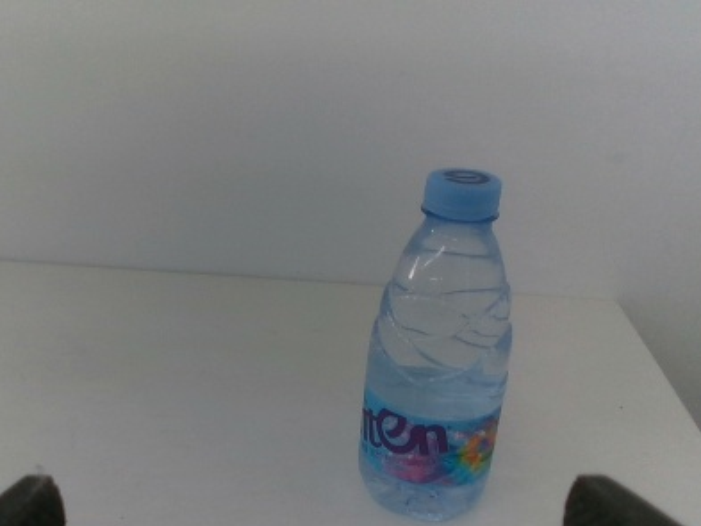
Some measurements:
the bottle measured length:
16.4 cm.
the bottle camera distance:
34.6 cm.
the bottle breadth:
6.0 cm.
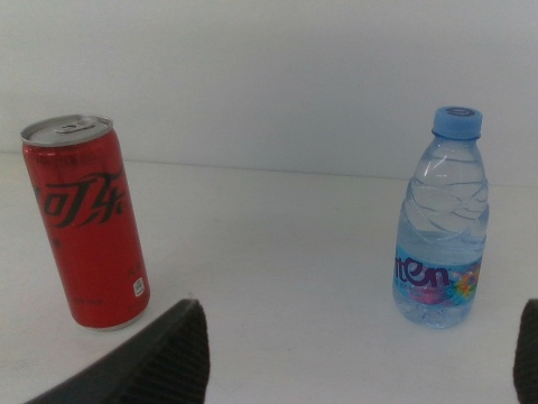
the red can measured length:
15.3 cm.
the red can camera distance:
30.4 cm.
